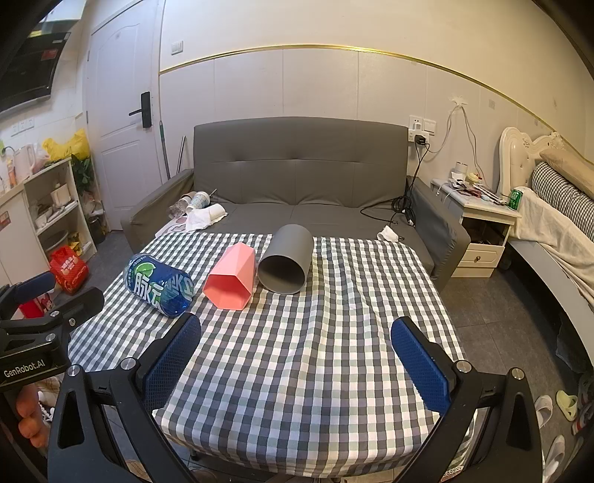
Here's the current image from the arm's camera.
**I'd like the distance from the camera to the spot at pixel column 270, row 246. Give it in centimetres.**
33.6 centimeters, roughly.

**Camera distance of the spot at pixel column 343, row 379 in centimetres?**
It's about 21.8 centimeters away.

**Estimate depth: the spot at pixel column 327, row 154. Give it in centimetres.**
105.6 centimeters.

**Estimate depth: the spot at pixel column 338, row 257. Give it in centimetres.**
It's 40.0 centimeters away.

**camera to the spot at pixel column 201, row 74 distance pls
Give it in centimetres.**
95.0 centimeters or so.

